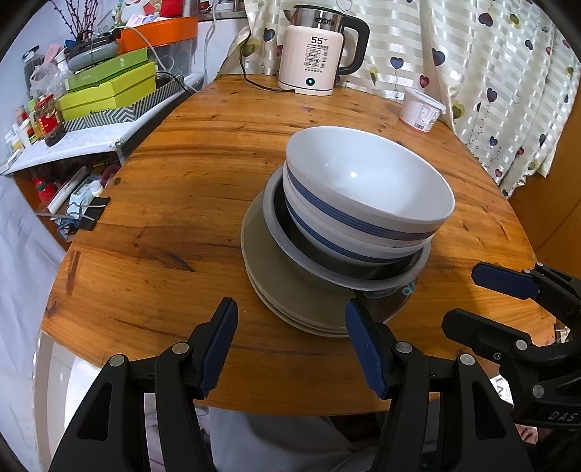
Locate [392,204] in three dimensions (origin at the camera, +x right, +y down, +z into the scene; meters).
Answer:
(0.079, -0.025, 0.164)

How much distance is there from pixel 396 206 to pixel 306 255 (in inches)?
3.40

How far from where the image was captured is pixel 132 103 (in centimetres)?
35.6

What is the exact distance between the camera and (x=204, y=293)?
6.71 inches

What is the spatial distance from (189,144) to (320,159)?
9.05 inches

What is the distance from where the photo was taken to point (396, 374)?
0.208ft

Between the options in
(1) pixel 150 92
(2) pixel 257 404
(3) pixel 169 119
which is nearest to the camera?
(2) pixel 257 404

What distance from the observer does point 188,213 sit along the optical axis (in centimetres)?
21.8

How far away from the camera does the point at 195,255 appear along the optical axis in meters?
0.19

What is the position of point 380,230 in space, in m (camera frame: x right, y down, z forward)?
(0.042, -0.003, 0.101)

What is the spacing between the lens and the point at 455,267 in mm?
218

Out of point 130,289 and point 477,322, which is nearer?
point 477,322

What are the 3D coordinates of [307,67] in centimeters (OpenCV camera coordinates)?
(3.9, -39.1, 42.4)

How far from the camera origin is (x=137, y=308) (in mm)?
152

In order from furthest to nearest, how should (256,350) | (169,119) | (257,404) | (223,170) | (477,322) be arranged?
(169,119) > (223,170) > (256,350) > (257,404) > (477,322)

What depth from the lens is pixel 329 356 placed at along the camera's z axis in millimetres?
153

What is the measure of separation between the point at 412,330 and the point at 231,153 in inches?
11.49

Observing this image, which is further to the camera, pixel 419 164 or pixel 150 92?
pixel 150 92

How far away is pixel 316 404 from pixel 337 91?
0.68 metres

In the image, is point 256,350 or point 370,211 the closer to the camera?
point 370,211

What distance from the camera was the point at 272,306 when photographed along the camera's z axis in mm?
152

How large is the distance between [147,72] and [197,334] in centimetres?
58.0

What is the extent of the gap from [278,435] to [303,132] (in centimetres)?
30.9
